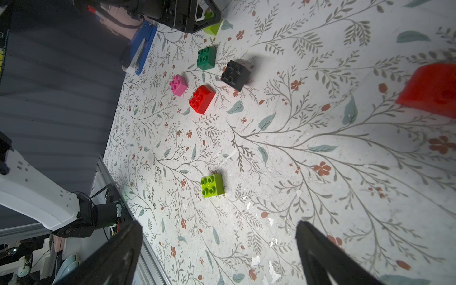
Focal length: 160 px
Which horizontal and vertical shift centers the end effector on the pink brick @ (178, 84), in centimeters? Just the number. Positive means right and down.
(-9.9, -3.1)

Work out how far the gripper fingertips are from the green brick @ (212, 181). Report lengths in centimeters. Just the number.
16.9

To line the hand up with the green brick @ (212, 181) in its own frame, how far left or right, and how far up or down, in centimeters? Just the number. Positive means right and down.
(-1.5, 8.7)

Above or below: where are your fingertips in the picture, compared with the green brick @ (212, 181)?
below

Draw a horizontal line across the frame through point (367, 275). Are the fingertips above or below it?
above

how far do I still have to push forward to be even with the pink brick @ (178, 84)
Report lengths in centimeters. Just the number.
30.9

